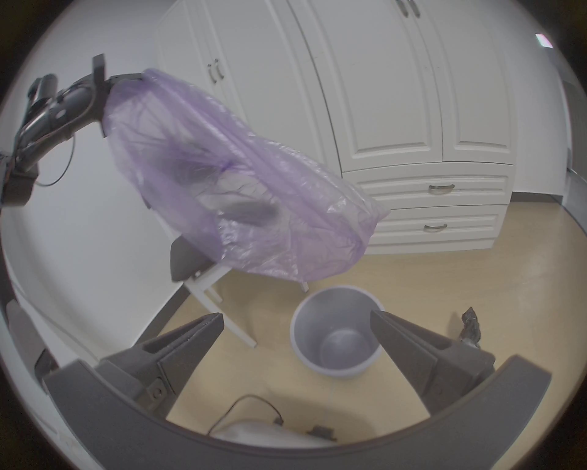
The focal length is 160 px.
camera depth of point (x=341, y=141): 51.8 cm.
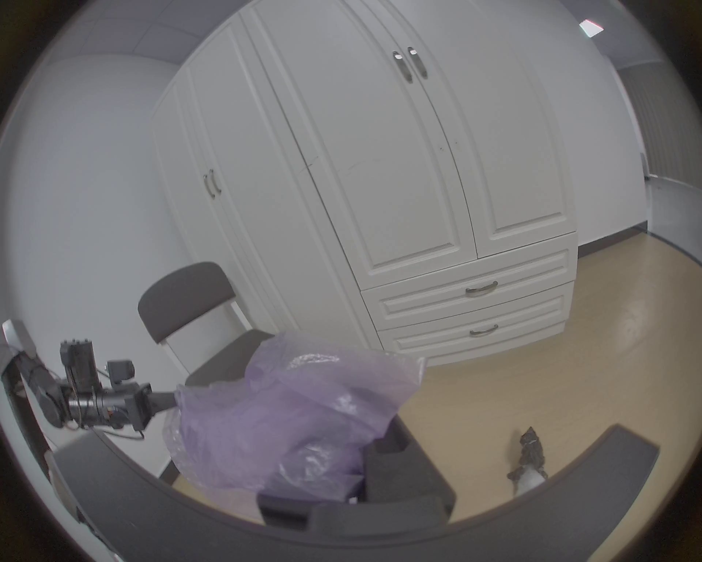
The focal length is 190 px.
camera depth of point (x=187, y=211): 69.2 cm.
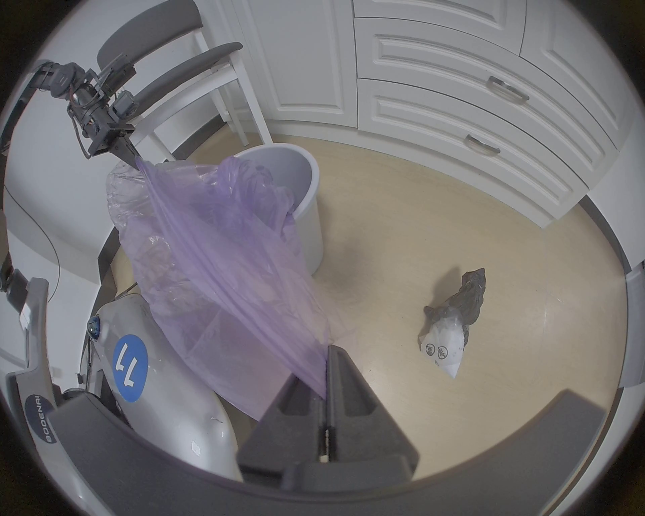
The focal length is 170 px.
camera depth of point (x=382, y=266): 40.5 cm.
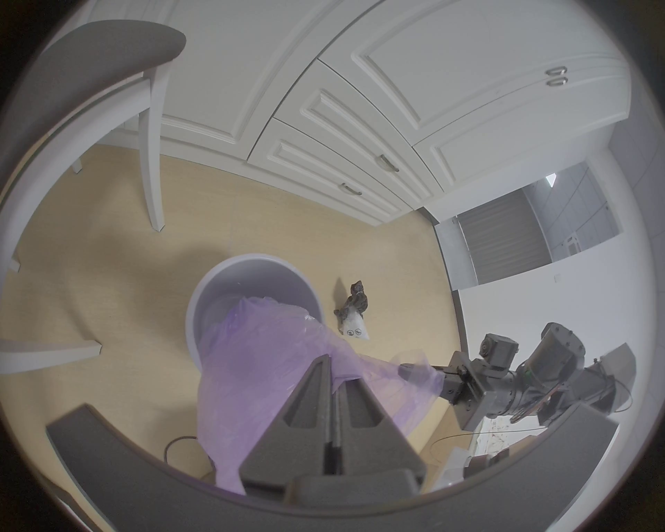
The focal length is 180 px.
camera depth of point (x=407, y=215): 162.7 cm.
